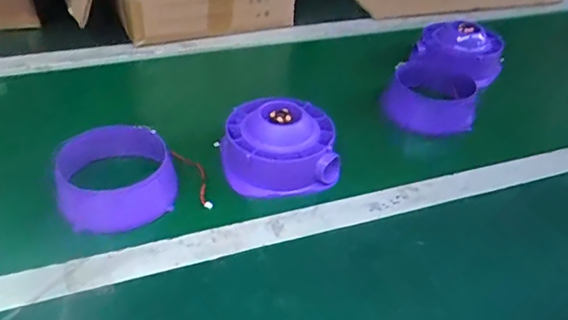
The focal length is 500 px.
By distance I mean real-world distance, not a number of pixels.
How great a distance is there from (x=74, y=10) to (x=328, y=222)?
1.782ft

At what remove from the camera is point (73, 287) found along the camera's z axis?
44.9cm

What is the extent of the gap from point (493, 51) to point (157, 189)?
0.562 metres

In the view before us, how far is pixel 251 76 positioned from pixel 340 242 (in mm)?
469

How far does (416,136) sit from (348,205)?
0.686 feet

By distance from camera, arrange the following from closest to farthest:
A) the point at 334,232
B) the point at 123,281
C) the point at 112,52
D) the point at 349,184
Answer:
the point at 123,281, the point at 334,232, the point at 112,52, the point at 349,184

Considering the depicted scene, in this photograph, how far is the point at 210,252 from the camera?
1.599 feet

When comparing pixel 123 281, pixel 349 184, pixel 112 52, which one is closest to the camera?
pixel 123 281

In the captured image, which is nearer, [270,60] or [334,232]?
[334,232]

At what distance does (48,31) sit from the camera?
855 mm

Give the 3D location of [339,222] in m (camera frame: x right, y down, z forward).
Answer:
(0.059, 0.066, 0.524)

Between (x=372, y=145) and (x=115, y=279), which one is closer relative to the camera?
(x=115, y=279)

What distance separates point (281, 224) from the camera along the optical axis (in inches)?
20.59

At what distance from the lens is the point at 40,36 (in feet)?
2.815

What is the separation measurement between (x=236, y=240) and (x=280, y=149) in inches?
4.59

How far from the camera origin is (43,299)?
0.439m

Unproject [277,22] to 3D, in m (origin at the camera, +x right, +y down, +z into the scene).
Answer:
(-0.012, -0.239, 0.863)

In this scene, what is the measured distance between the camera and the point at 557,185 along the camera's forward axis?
59.3 centimetres

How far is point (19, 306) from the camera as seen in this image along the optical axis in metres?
0.433

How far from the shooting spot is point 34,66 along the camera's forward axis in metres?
0.745

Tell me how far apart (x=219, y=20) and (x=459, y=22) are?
1.283ft

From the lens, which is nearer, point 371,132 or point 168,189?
point 168,189

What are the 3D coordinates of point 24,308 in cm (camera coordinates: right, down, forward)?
(-22.5, 12.9, 43.2)
